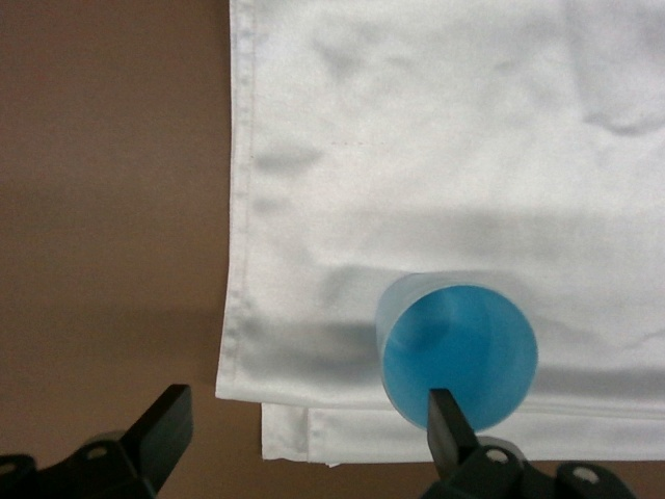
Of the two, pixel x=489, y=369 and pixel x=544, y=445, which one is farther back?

pixel x=544, y=445

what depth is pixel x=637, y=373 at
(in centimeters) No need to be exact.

~28cm

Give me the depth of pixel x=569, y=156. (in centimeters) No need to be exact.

~26cm

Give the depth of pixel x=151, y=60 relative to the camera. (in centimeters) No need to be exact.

~25cm

